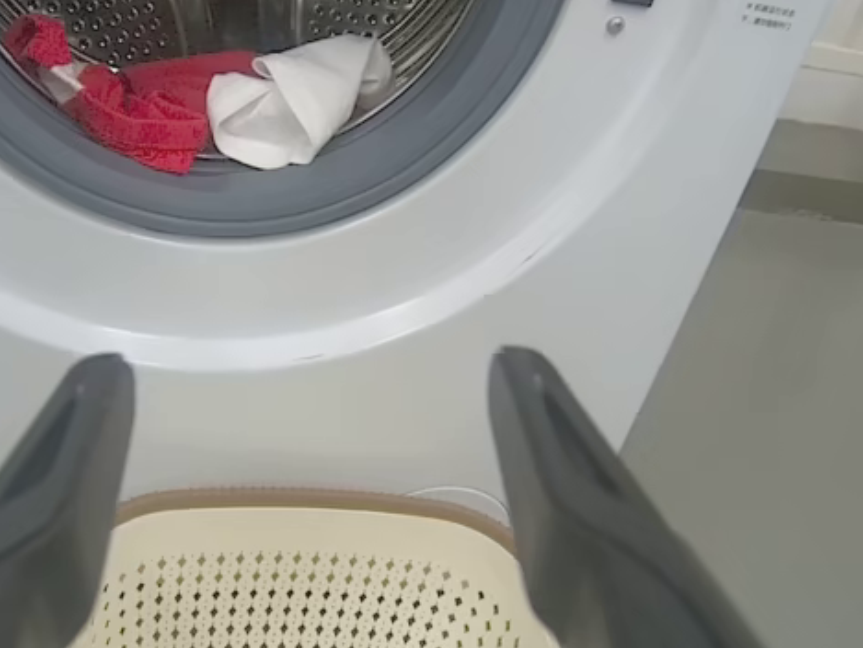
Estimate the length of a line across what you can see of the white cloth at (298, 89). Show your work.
True span ≈ 6.5 cm
Opposite edges: (288, 50), (316, 153)
Span in pixels = √((316 - 288)² + (153 - 50)²) = 107 px
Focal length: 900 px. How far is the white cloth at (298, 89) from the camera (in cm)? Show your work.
Depth = focal length · true span / span in pixels = 900 · 6.5 / 107 = 54.7 cm
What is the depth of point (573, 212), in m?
0.508
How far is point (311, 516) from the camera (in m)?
0.589
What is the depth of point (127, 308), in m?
0.532
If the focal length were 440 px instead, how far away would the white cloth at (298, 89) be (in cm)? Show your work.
Depth = focal length · true span / span in pixels = 440 · 6.5 / 107 = 26.7 cm
